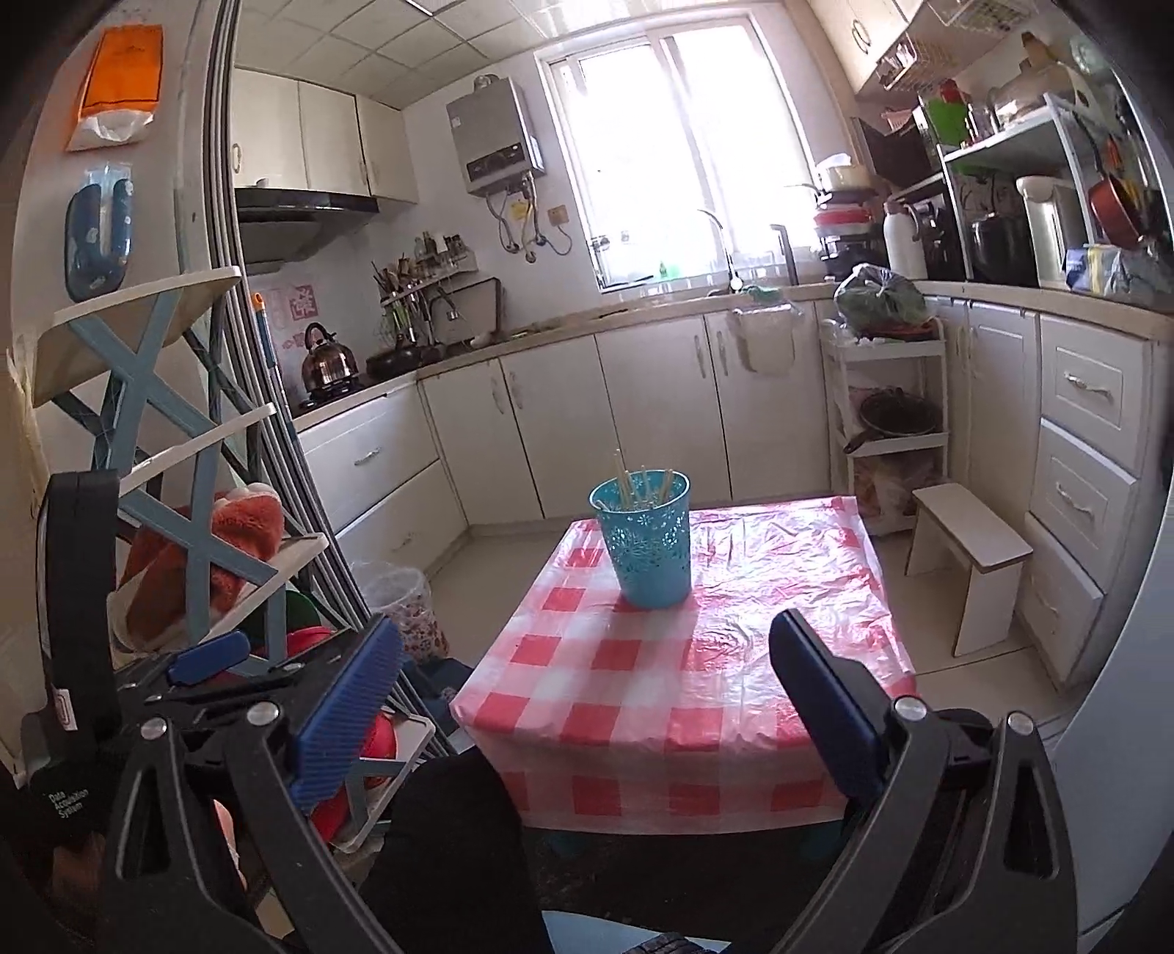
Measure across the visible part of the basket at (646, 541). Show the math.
Physical size ≈ 10.9 cm
Edges: (606, 546), (689, 538)
Size in the image = √((689 − 606)² + (546 − 538)²) = 83 px
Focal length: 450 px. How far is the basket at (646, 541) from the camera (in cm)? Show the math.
Depth = focal length × physical size / size in the image = 450 × 10.9 / 83 = 59.1 cm
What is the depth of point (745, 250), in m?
1.70
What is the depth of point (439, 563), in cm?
174.9
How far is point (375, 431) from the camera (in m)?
1.46
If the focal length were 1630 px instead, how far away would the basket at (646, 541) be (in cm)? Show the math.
Depth = focal length × physical size / size in the image = 1630 × 10.9 / 83 = 214.1 cm
